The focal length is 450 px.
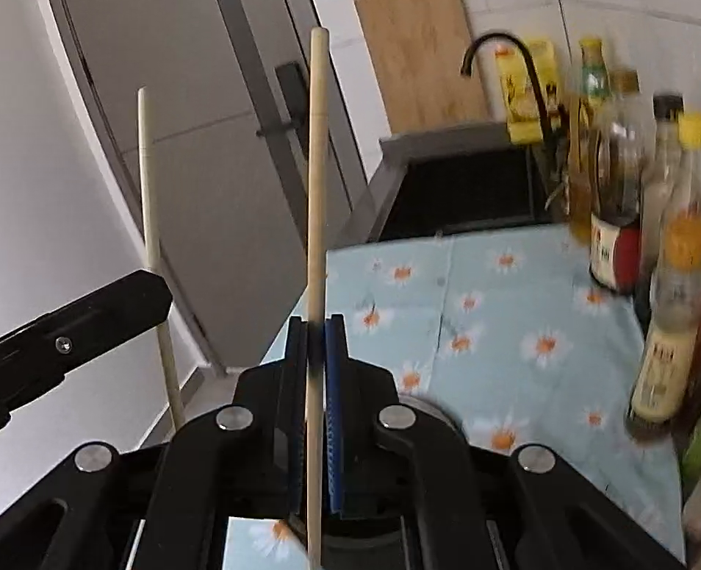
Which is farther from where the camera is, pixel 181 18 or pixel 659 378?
pixel 181 18

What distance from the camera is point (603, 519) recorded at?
2.27 inches

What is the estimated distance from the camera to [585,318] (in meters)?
0.478

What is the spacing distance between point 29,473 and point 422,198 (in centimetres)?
149.5

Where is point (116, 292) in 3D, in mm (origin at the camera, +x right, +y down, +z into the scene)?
(-74, 4, 130)

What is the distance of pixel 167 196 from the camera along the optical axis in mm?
1483

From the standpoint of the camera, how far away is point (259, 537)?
0.362m

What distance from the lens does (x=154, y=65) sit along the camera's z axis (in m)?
1.190

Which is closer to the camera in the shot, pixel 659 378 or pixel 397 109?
pixel 659 378

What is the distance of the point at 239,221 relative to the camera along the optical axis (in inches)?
57.56

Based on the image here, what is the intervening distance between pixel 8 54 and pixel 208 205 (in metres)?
0.909

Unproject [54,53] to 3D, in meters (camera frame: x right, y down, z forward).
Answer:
(-1.058, -0.799, 1.200)

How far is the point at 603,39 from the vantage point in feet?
1.895

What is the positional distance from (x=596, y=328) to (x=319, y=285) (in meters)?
0.446

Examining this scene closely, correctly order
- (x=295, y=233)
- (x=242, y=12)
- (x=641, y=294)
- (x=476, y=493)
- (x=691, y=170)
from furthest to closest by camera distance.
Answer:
(x=295, y=233) > (x=242, y=12) > (x=641, y=294) > (x=691, y=170) > (x=476, y=493)

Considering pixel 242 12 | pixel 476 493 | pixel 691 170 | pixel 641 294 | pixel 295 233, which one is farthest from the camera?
pixel 295 233

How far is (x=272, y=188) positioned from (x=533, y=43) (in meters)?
0.864

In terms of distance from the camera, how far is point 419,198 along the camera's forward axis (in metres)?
1.024

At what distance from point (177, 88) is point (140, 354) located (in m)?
1.047

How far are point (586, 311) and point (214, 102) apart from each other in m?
1.161

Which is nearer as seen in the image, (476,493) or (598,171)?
(476,493)

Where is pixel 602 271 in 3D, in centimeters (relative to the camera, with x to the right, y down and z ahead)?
(30.8, -0.6, 48.9)

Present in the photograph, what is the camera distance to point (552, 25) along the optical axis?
0.861 m
